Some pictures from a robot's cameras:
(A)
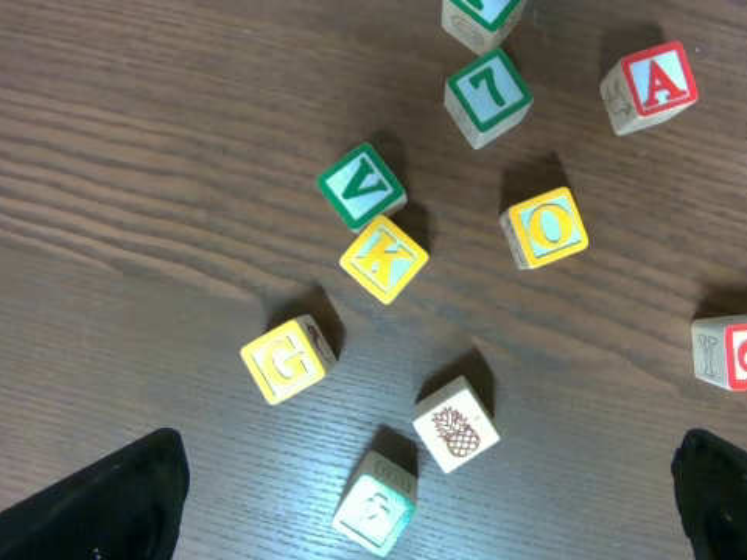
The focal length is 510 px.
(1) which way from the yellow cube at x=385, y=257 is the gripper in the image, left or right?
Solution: right
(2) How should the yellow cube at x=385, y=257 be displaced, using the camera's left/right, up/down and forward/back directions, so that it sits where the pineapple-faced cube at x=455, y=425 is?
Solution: right 31mm, down 76mm and forward 1mm
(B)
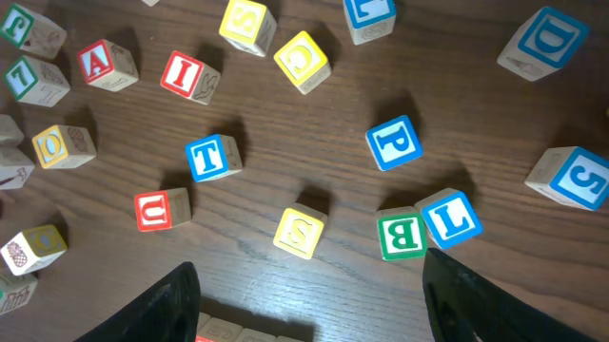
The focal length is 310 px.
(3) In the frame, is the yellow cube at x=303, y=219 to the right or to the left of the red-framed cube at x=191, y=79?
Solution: right
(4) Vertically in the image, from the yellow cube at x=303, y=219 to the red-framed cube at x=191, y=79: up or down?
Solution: up
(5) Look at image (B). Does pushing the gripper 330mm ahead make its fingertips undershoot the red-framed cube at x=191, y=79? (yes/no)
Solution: no
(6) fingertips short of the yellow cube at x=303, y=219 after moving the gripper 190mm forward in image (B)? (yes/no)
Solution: no
